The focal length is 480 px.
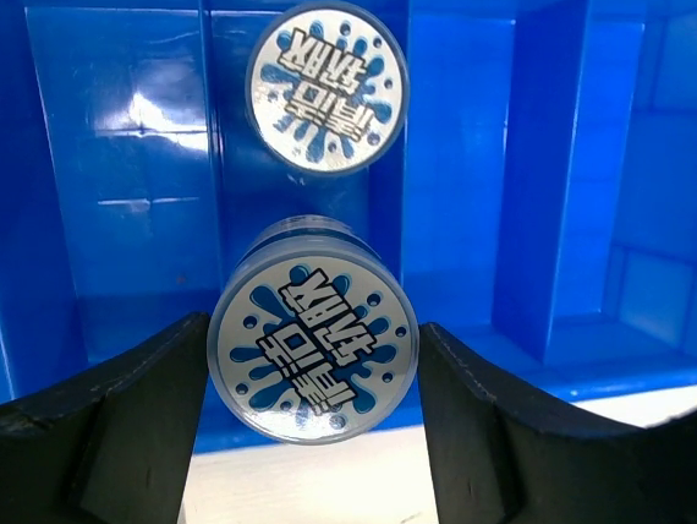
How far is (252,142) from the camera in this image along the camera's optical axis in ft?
0.823

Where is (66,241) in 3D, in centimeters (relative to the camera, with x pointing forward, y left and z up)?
(24.2, 14.6, 1.0)

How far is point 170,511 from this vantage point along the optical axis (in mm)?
110

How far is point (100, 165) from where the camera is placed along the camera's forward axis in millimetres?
236

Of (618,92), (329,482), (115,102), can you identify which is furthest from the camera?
(329,482)

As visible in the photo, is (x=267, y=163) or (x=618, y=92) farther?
(x=618, y=92)

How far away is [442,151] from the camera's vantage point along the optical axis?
0.275 meters

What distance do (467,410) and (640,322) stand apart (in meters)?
0.264

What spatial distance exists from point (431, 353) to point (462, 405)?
32 millimetres

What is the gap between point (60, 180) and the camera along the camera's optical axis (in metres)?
0.234

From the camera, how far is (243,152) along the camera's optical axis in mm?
251

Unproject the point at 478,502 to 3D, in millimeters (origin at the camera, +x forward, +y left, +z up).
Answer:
(84, -23, -43)

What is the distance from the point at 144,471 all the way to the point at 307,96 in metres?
0.140

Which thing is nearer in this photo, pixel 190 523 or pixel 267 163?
pixel 267 163

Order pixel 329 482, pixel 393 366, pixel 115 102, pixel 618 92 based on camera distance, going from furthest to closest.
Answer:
pixel 329 482 → pixel 618 92 → pixel 115 102 → pixel 393 366

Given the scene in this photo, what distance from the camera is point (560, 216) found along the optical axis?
242 millimetres

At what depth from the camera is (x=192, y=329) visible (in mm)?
129

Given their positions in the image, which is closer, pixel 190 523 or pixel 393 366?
pixel 393 366

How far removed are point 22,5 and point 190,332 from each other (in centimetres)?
18.6

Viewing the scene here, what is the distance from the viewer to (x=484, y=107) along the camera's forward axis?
27.4 centimetres

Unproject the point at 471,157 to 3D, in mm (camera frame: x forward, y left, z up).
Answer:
(280, -71, 60)

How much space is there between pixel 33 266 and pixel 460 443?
19.4 centimetres

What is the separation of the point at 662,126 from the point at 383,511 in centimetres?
30.5
